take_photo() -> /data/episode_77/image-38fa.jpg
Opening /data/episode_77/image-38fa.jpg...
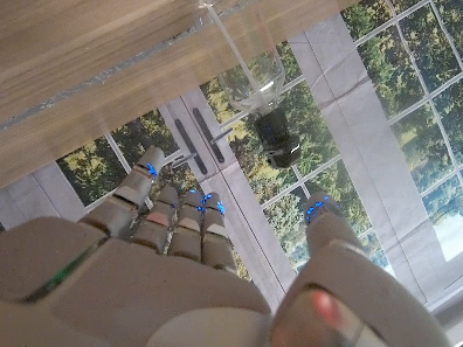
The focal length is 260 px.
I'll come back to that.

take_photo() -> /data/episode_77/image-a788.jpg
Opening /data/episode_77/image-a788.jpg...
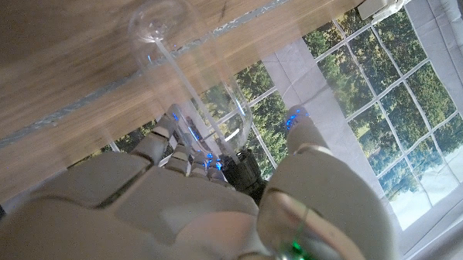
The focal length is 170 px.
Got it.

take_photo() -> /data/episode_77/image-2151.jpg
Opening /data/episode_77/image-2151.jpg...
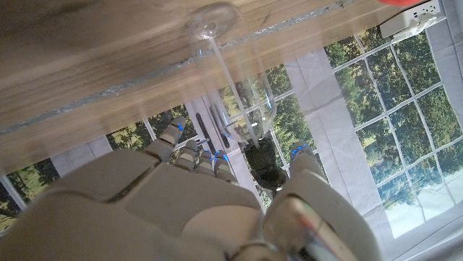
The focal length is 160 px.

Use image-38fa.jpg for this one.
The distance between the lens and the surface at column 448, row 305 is 70 centimetres.
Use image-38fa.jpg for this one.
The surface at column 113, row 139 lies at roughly 55 centimetres from the camera.
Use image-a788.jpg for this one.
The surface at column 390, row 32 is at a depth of 59 centimetres.
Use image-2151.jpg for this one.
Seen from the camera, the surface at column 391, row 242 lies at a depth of 57 centimetres.
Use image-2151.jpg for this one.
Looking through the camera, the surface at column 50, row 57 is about 12 centimetres away.
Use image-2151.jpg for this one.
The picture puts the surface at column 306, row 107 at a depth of 52 centimetres.
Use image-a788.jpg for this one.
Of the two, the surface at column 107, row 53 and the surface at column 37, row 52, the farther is the surface at column 107, row 53.
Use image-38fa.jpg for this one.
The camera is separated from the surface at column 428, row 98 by 69 centimetres.
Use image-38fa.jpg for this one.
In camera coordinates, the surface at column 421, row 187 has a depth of 69 centimetres.
